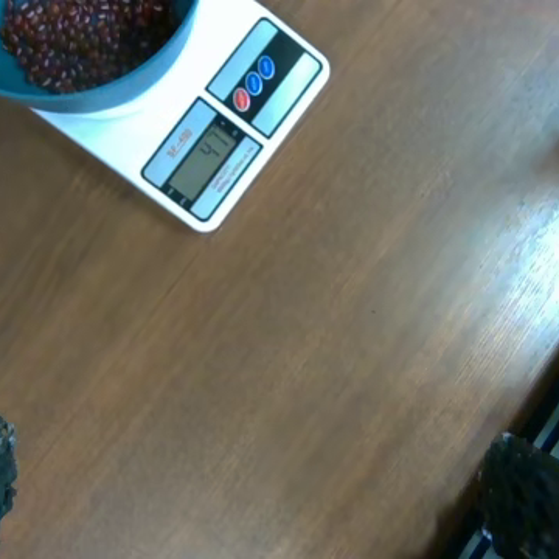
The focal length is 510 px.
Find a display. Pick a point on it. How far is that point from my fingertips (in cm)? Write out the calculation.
Where the fingertips would meet: pixel (252, 459), depth ≈ 9.5 cm
Display: pixel (216, 145), depth ≈ 34.4 cm
Ahead = object depth − fingertip depth = 34.4 − 9.5 = 24.9 cm
Right of the fingertips ≈ -2.7 cm
Down from the fingertips ≈ -12.6 cm
Straight-line distance = √(ahead² + right² + down²) = √(24.9² + (-2.7)² + (-12.6)²) = 28.0 cm
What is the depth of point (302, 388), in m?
0.353
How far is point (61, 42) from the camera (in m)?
0.320
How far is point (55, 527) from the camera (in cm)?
33.8
